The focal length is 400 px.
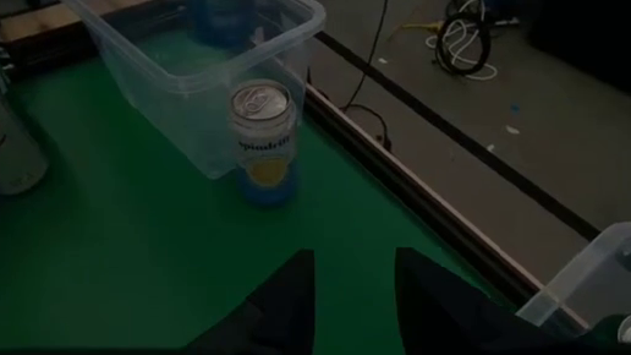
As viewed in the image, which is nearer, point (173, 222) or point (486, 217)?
point (173, 222)

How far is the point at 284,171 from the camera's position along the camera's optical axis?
1.318 ft

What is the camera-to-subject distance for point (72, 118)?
50.5 cm

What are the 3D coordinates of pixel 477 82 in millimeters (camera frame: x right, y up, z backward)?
(813, 475, -2050)

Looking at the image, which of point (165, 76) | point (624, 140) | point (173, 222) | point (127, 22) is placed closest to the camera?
point (165, 76)

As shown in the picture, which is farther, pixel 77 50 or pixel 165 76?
pixel 77 50

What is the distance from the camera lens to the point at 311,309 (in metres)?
0.087

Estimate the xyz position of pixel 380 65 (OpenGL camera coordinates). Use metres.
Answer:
(0.337, 0.577, -2.105)

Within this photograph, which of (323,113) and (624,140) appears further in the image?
(624,140)

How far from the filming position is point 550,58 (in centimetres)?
223.0

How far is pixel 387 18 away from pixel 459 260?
2.264 m

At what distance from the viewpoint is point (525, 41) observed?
2.329 m

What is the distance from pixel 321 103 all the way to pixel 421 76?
1675 mm

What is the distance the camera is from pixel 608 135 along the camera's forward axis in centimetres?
184.2

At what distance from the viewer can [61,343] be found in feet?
1.073

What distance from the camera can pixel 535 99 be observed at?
1.984 metres

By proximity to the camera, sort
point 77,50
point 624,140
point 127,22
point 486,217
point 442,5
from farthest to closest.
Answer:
1. point 442,5
2. point 624,140
3. point 486,217
4. point 77,50
5. point 127,22

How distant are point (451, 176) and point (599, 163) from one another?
665 millimetres

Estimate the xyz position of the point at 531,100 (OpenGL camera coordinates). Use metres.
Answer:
(1.044, 0.369, -1.975)

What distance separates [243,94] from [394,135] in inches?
58.00

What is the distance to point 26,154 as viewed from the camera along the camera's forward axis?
1.305 ft

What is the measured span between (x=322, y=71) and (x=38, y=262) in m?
1.809

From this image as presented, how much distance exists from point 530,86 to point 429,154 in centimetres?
78.5
